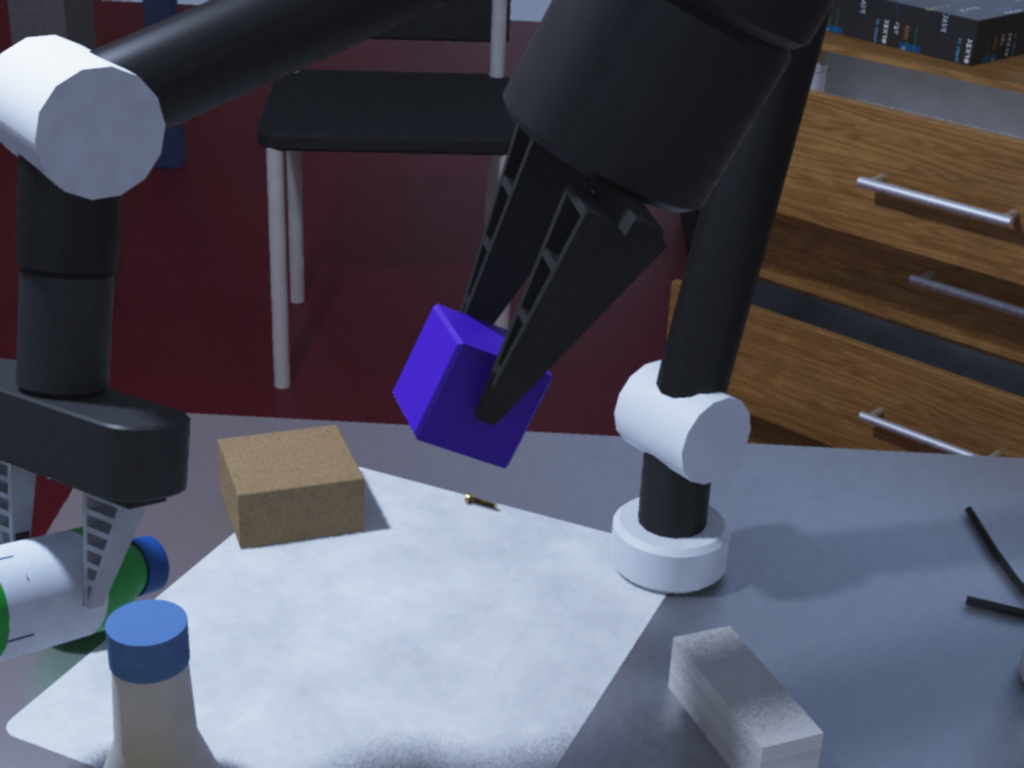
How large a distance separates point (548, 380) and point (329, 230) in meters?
2.91

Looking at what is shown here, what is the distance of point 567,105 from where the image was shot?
1.315 ft

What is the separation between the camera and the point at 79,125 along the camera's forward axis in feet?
2.15

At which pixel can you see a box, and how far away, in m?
[291, 486], 1.016 m

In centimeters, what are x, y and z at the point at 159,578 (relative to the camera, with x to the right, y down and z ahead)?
(-18.3, 10.1, 77.0)

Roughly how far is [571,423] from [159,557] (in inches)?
69.71

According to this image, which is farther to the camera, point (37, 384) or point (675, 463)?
point (675, 463)

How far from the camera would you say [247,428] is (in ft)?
3.88

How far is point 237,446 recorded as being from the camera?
106.4 centimetres

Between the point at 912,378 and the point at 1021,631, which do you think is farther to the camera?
the point at 912,378

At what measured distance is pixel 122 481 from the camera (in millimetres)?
664

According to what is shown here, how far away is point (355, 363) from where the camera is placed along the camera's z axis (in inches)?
106.13

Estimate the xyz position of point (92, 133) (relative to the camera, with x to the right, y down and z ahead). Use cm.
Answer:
(-18.7, -11.1, 66.1)

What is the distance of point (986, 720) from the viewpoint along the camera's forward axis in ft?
2.91

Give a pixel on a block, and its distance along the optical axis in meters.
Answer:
(741, 703), 0.835 meters

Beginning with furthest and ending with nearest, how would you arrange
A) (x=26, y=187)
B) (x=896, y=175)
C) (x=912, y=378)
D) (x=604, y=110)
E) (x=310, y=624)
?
(x=912, y=378)
(x=896, y=175)
(x=310, y=624)
(x=26, y=187)
(x=604, y=110)

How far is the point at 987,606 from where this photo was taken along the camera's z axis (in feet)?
3.25

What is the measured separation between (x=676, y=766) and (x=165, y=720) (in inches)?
14.61
